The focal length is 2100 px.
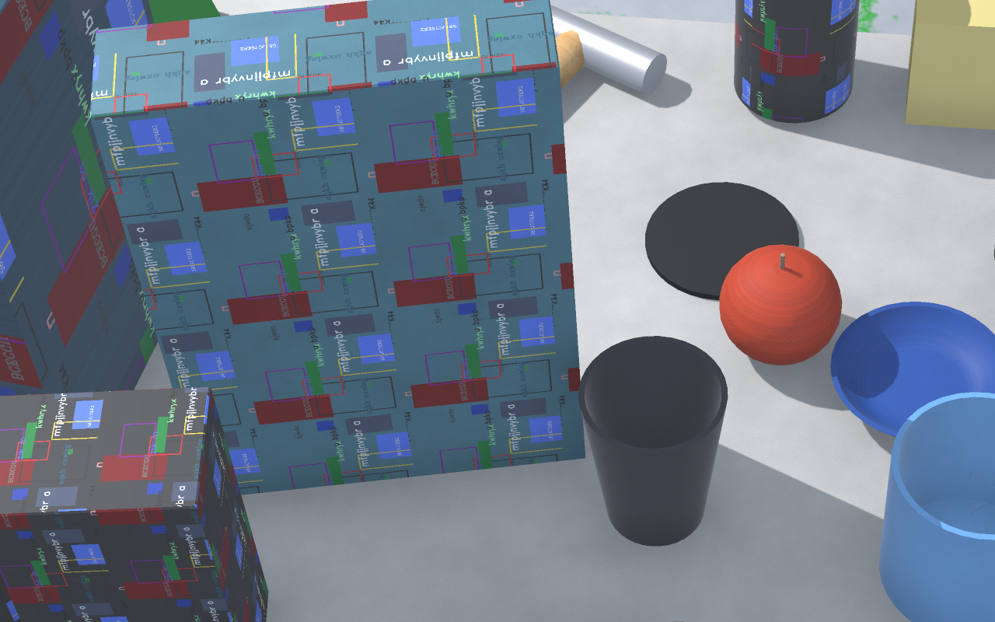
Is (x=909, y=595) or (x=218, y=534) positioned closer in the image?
(x=218, y=534)

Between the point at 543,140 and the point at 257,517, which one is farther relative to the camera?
the point at 257,517

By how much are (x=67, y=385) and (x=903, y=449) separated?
0.420 m

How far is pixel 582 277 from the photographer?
1187 mm

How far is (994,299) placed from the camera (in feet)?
3.789

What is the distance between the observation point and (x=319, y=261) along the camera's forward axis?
0.972 metres

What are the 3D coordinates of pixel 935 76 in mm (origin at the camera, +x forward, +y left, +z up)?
(1214, -253, 135)

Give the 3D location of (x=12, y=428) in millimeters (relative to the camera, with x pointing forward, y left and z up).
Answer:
(928, 214, -52)

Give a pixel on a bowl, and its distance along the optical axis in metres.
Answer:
(910, 361), 1.126 metres

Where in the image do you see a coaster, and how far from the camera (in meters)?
(713, 234), 1.195 meters

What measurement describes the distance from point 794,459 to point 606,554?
0.113 m

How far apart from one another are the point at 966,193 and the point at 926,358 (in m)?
0.129

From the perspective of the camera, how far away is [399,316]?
100.6 centimetres

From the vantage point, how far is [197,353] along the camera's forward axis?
3.329 ft

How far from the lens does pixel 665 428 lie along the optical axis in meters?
1.073

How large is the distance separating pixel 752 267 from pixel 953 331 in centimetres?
11.8

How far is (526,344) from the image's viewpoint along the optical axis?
40.54 inches

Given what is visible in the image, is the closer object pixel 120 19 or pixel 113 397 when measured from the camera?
pixel 113 397

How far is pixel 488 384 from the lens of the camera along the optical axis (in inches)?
41.37
